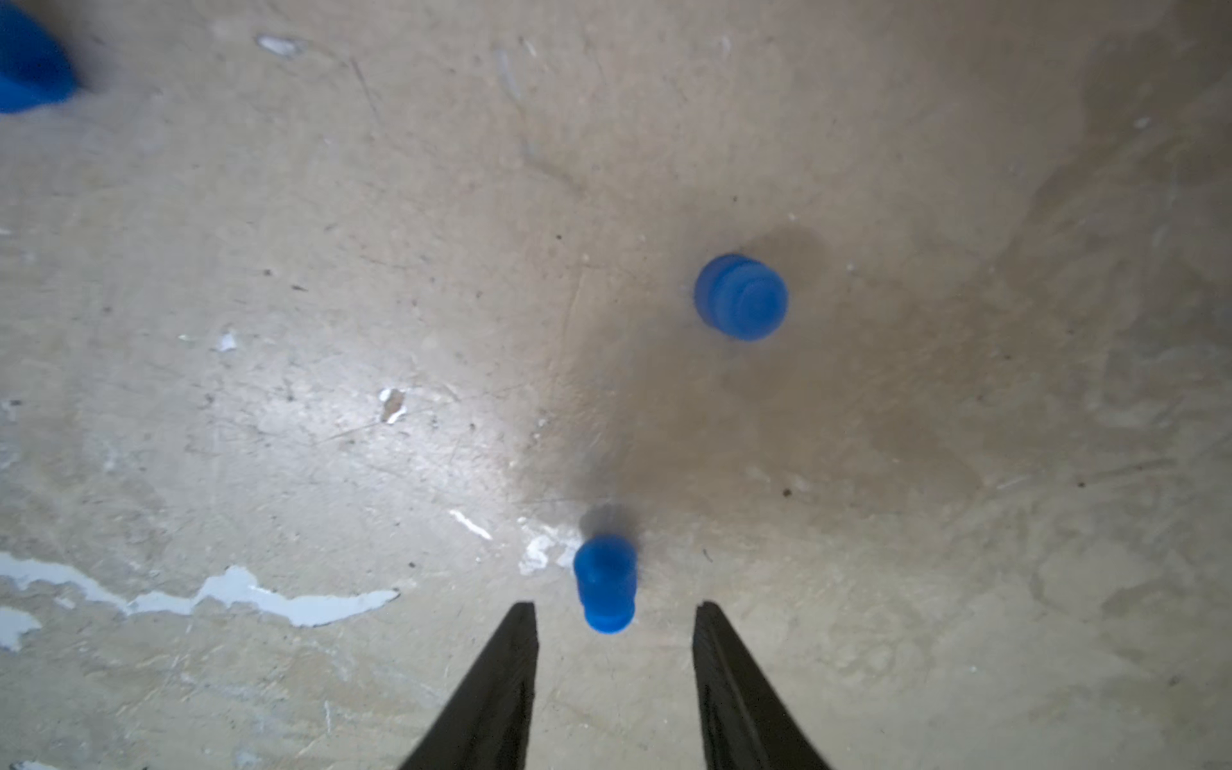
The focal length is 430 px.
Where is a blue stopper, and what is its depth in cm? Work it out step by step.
Position in the image: (605, 563)
Edge pixels: (577, 584), (636, 584)
Apparent span = 636 - 577 = 59 px
True span ≈ 1.5 cm
Distance from the camera = focal length * true span / apparent span = 430 * 1.5 / 59 = 10.9 cm
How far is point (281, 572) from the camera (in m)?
0.12
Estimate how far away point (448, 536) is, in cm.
11.7
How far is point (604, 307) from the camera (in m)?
0.10
